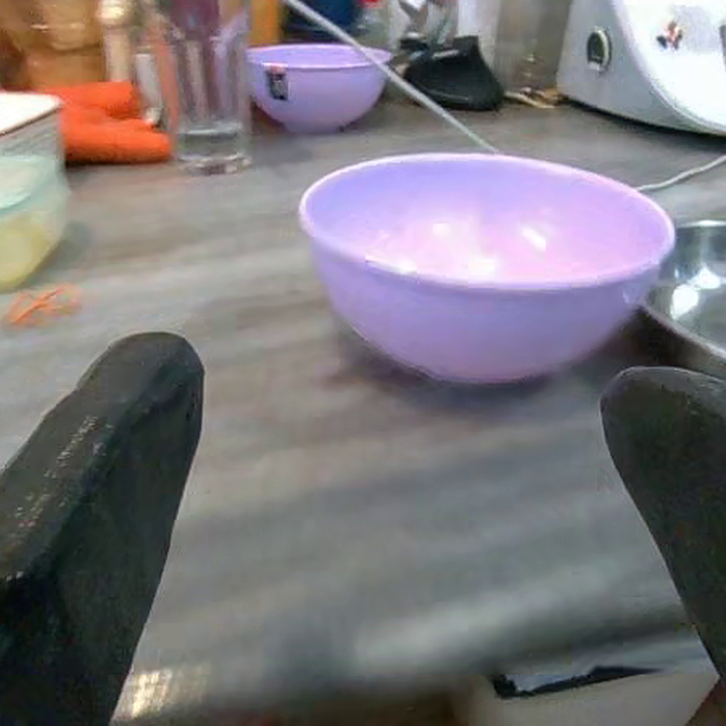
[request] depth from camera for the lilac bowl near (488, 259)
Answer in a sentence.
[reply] Measured from the camera, the lilac bowl near (488, 259) is 12.1 in away.
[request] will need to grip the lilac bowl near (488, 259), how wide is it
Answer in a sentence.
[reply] Edge to edge, the lilac bowl near (488, 259) spans 4.6 in.
